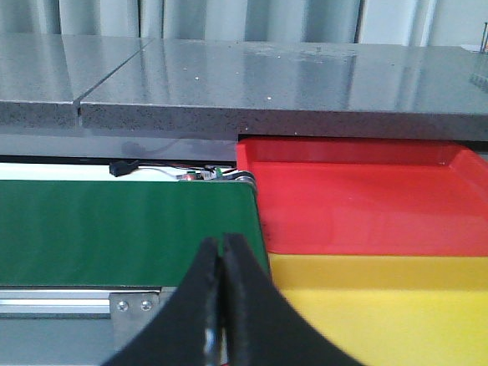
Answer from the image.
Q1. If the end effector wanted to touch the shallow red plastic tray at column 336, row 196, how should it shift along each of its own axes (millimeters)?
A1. right: 144; down: 161; forward: 374

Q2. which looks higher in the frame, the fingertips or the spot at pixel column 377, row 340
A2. the fingertips

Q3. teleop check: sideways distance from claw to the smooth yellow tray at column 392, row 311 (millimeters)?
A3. right: 144

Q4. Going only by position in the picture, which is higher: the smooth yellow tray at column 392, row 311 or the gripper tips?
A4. the gripper tips

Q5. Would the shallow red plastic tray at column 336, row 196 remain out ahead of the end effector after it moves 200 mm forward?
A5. yes

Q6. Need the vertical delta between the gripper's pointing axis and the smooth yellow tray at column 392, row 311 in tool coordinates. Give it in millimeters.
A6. down: 177

